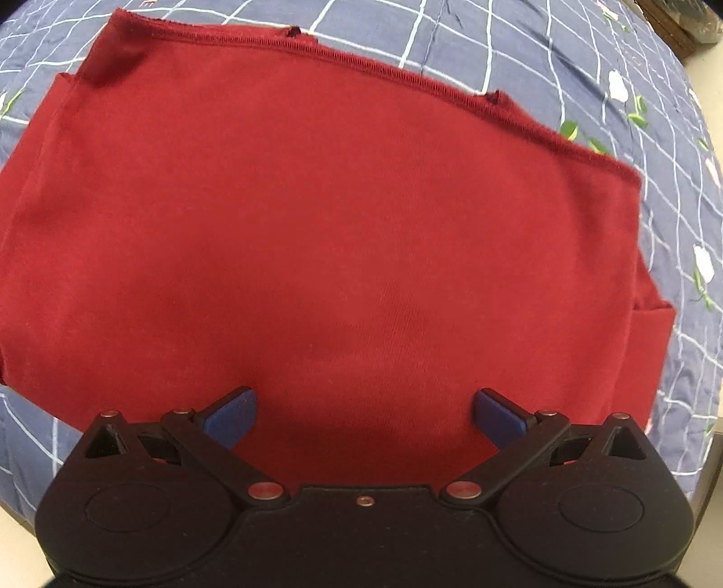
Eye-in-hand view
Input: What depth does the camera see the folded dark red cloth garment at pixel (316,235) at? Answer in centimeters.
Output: 15.0 centimeters
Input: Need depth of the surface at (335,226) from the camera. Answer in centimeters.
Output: 15.2 centimeters
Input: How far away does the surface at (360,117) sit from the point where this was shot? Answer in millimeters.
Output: 159 millimeters
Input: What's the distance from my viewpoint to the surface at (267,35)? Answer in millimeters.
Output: 158 millimeters
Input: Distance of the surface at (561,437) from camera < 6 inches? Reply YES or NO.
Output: YES
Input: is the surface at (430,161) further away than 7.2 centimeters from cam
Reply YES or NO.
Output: YES
